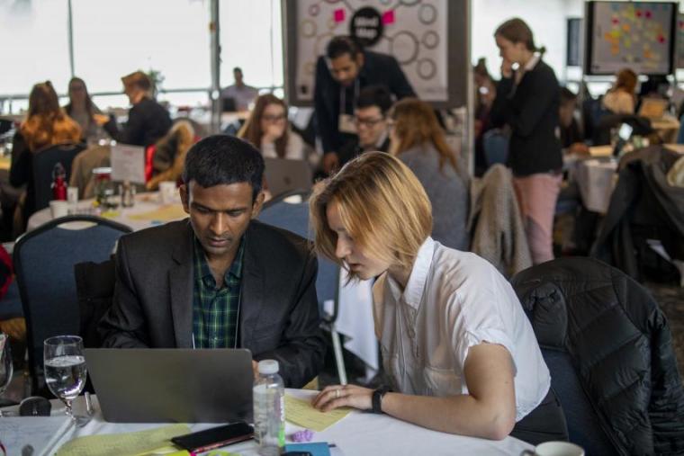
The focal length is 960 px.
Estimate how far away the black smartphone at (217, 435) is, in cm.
180.2
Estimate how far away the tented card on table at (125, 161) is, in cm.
517.6
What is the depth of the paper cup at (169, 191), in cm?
503.9
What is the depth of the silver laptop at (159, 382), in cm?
184.3
